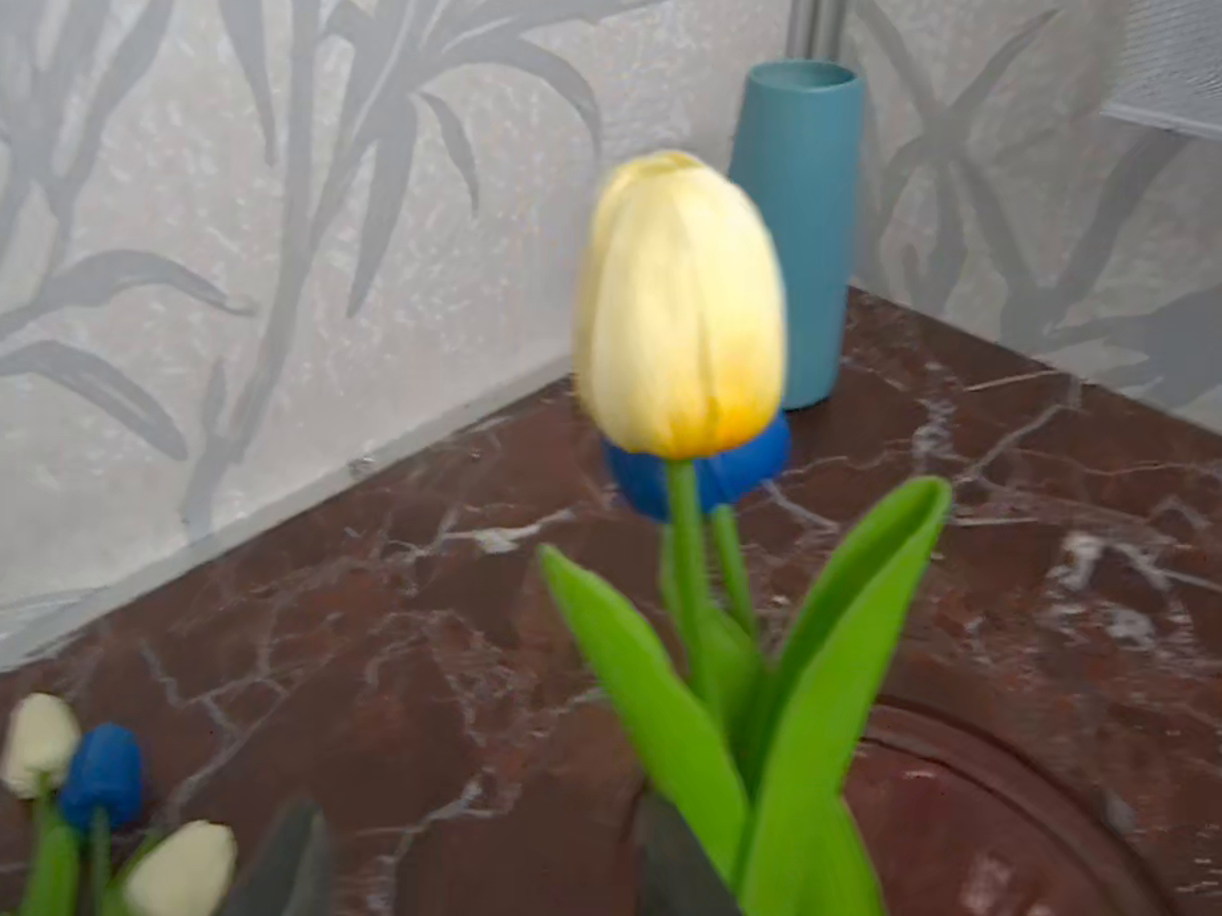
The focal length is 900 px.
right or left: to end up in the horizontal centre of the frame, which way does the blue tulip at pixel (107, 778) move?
right
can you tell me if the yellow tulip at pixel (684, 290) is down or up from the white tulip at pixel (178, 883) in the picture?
up
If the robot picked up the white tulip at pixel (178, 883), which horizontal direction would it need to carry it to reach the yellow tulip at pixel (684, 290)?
right
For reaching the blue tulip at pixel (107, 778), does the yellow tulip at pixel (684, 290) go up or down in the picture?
down
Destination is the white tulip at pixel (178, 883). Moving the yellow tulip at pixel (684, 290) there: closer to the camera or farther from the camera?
farther
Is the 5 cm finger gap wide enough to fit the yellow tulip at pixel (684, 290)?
yes
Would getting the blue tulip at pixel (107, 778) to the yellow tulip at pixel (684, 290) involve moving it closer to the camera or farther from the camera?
closer
